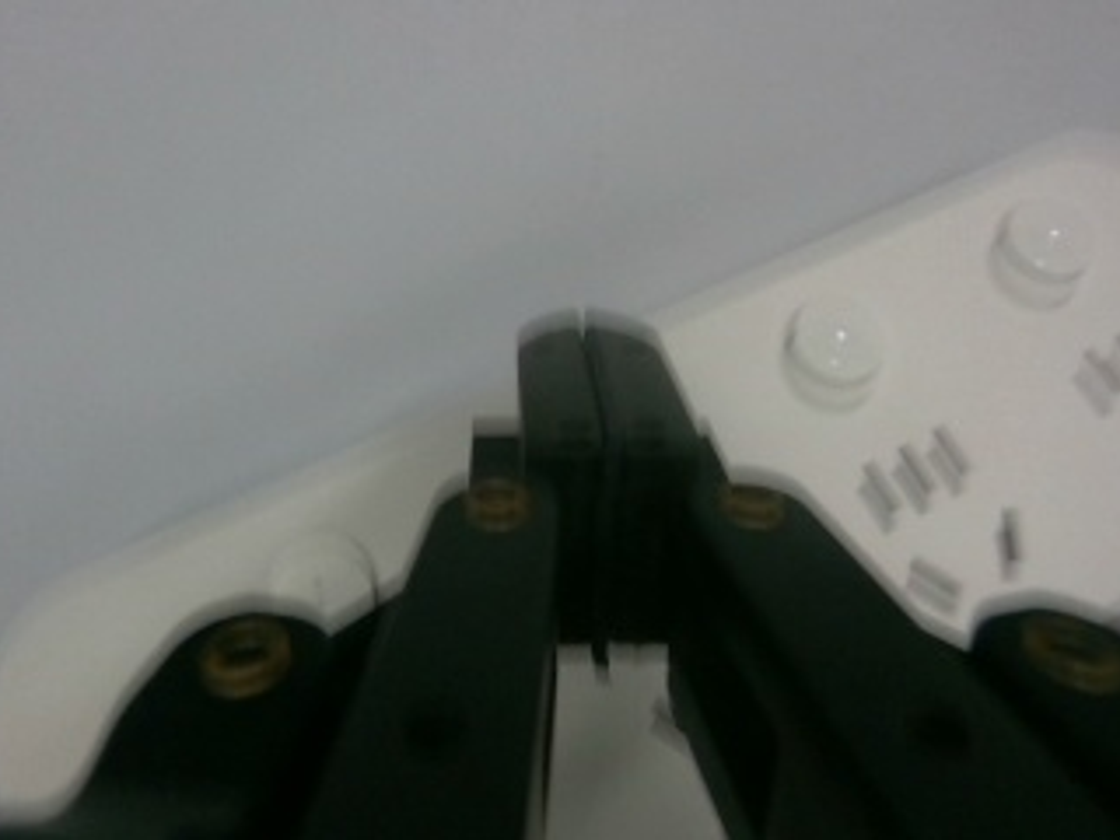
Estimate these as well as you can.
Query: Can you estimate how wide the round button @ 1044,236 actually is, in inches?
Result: 0.6 inches or so.
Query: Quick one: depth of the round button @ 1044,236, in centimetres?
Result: Around 12.5 centimetres.
